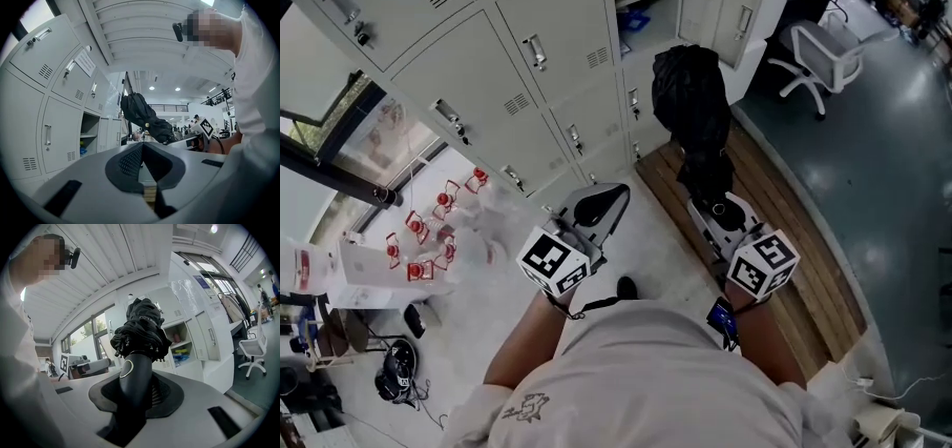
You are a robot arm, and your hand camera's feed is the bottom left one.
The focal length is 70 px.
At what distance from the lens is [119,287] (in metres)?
1.357

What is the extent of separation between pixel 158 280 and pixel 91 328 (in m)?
2.198

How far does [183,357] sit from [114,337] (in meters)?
0.886

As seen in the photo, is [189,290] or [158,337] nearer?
[158,337]

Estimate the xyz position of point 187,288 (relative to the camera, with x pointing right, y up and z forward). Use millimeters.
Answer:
(670, 655, 683)

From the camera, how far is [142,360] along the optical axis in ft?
0.305

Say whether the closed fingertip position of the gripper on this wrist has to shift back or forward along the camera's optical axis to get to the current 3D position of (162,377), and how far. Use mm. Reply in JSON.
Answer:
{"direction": "back", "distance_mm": 31}

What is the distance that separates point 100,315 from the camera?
170.6 centimetres

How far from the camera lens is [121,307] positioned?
764 mm

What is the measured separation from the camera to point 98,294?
1321 millimetres

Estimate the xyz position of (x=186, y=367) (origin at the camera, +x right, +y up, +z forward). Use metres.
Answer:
(0.477, -0.326, 0.545)

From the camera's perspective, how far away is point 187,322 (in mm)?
576

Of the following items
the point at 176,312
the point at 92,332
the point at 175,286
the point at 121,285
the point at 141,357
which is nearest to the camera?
the point at 141,357

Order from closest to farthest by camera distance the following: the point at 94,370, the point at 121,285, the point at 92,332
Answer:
the point at 94,370 < the point at 121,285 < the point at 92,332

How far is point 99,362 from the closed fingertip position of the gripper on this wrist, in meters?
0.123

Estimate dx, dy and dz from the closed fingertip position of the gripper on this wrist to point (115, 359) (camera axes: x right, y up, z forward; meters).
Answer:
(-0.264, -0.221, 0.589)

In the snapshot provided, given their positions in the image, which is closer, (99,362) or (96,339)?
(99,362)

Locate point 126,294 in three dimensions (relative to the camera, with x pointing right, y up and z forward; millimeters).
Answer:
(-292, 920, 1319)

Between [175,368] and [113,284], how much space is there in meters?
1.951

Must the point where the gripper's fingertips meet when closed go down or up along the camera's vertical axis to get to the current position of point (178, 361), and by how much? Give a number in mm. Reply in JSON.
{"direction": "down", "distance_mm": 256}

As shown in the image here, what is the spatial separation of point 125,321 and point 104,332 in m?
1.117

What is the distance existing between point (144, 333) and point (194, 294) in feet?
3.552

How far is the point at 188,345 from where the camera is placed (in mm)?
754

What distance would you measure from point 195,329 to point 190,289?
640 millimetres

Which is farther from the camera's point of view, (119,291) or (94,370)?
(119,291)

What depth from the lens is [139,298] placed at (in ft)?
2.397

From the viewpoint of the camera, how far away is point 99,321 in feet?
5.573
